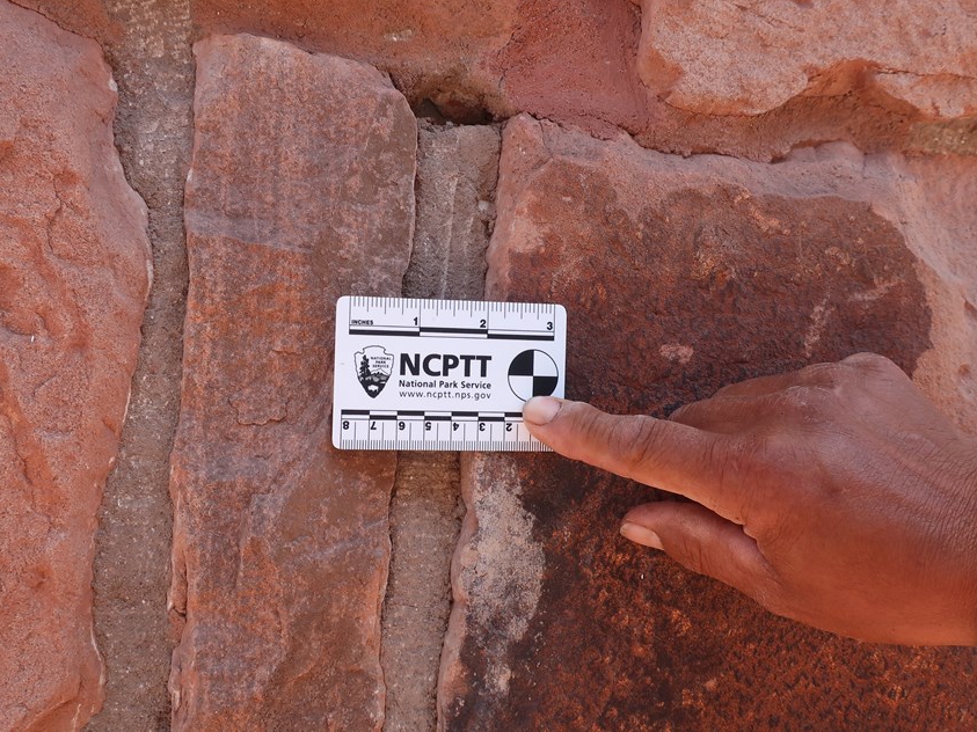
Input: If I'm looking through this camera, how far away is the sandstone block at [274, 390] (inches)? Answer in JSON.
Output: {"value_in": 15.9}
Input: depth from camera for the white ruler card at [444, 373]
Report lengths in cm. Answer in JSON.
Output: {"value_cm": 40.9}
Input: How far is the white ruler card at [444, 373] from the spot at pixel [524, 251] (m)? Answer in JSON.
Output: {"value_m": 0.056}
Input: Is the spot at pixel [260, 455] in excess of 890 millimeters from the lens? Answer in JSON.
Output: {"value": false}
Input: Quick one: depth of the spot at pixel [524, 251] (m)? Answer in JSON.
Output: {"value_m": 0.421}
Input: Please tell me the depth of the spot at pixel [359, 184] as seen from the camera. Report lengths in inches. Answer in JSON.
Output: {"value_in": 16.4}
